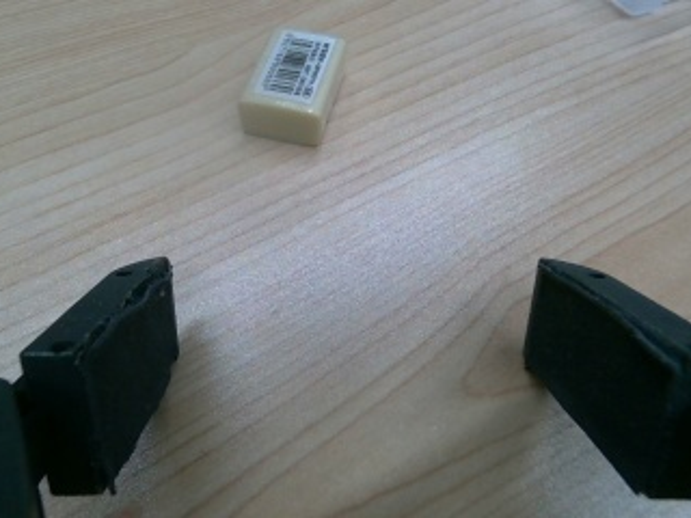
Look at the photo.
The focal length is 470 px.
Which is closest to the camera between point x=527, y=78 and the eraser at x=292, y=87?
Closer: the eraser at x=292, y=87
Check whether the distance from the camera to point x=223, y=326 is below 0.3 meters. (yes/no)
Yes.
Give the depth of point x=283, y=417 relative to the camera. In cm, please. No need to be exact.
The camera is 10 centimeters from point x=283, y=417.
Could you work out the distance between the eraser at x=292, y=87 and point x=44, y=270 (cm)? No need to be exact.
Somewhere around 8 centimeters.
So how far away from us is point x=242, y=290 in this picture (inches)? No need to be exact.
About 4 inches from the camera.
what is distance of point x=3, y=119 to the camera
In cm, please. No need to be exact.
The camera is 13 centimeters from point x=3, y=119.
